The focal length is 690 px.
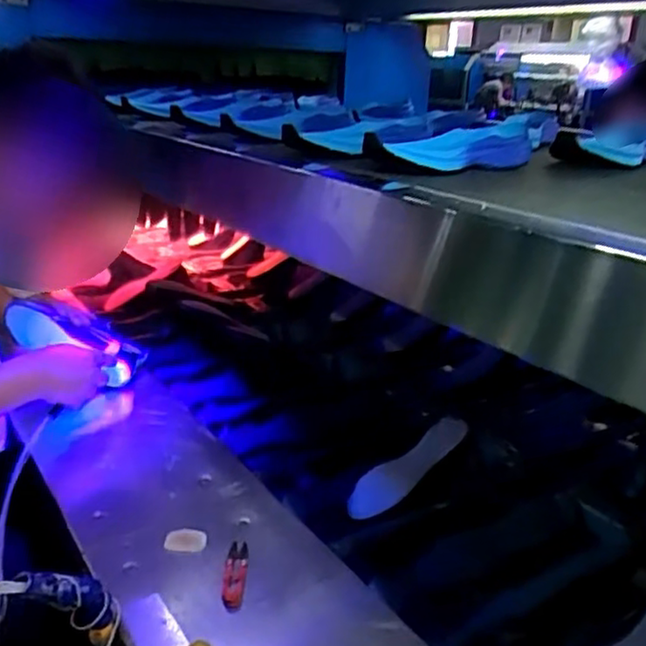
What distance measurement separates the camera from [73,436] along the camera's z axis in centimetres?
106.0

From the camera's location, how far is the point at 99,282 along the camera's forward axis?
1890mm

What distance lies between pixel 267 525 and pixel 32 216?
0.606 meters

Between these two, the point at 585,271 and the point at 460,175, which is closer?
the point at 585,271

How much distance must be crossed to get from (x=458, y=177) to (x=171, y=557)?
1.777 ft

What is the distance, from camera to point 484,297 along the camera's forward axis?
0.499 m

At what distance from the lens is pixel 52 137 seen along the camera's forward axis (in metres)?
1.061

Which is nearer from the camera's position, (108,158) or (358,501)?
(358,501)

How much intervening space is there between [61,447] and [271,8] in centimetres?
118.0

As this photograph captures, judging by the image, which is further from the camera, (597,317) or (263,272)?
(263,272)

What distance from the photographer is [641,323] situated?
0.418 meters

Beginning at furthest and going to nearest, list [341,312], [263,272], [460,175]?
[263,272]
[341,312]
[460,175]

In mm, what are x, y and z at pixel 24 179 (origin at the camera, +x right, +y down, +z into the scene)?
(-462, -222, 1068)

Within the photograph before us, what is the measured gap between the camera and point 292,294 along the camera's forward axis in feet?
5.888

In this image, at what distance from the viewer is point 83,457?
3.341 ft

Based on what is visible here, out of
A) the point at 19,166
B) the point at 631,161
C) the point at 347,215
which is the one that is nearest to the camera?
the point at 347,215

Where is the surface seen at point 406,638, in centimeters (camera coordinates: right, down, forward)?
(8.2, 31.0, 67.9)

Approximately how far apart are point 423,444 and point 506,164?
422 mm

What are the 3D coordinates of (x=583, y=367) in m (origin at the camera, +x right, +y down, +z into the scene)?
(0.171, 0.029, 0.455)

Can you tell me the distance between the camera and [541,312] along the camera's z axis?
462mm

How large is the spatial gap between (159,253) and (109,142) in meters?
1.144

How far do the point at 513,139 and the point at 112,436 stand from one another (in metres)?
0.713

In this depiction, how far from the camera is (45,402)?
40.47 inches
